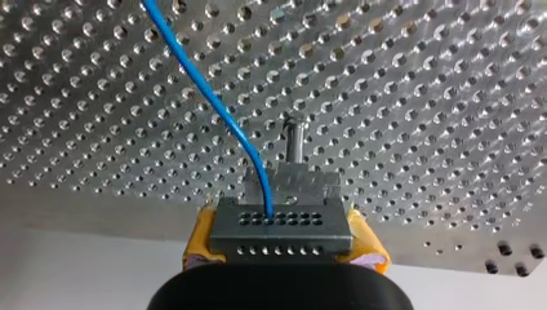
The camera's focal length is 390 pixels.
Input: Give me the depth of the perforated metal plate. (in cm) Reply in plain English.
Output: It's 27.8 cm away.
